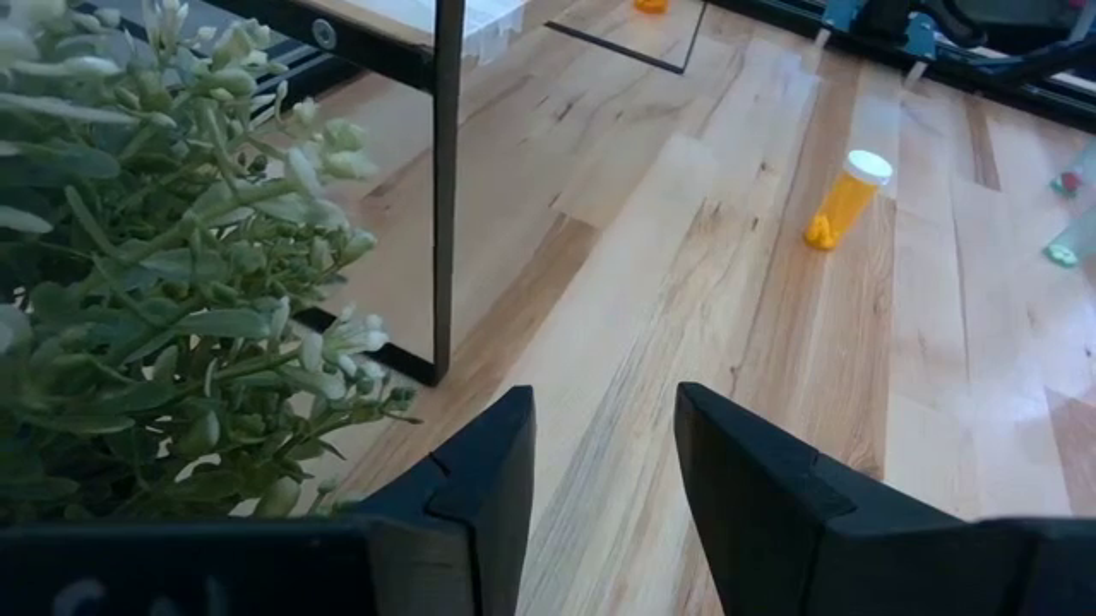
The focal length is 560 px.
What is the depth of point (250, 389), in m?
0.098
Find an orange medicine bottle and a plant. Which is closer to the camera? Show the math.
Orange medicine bottle: pixel (865, 173), depth ~ 32.0 cm
Plant: pixel (168, 247), depth ~ 8.8 cm
Depths: 8.8 < 32.0
Closer: plant
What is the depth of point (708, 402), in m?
0.095
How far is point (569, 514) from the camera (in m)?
0.218
